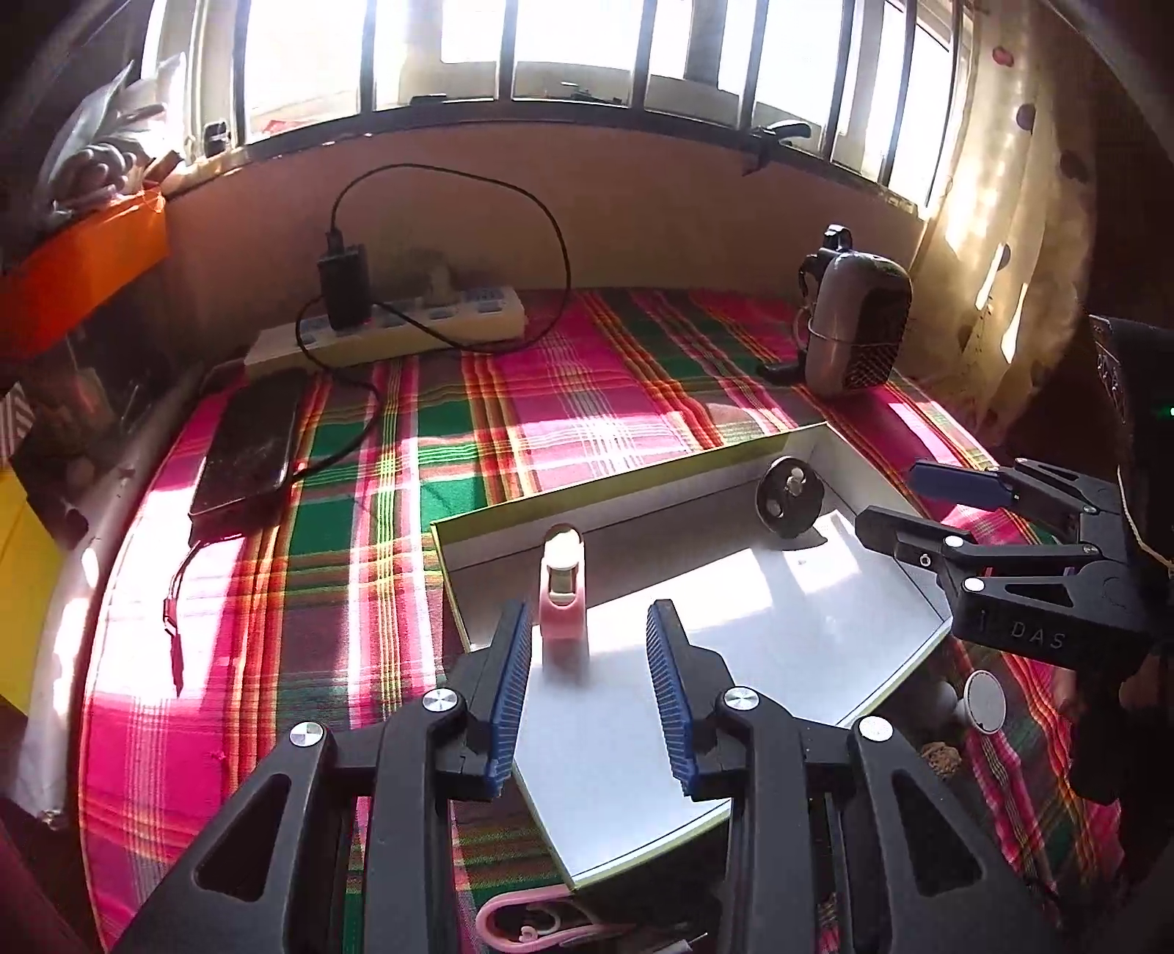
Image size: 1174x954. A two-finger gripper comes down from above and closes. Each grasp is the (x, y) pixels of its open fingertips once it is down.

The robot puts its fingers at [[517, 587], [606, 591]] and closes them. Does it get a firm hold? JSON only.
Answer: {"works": true}

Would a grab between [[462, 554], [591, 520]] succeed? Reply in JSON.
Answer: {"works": false, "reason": "slips"}

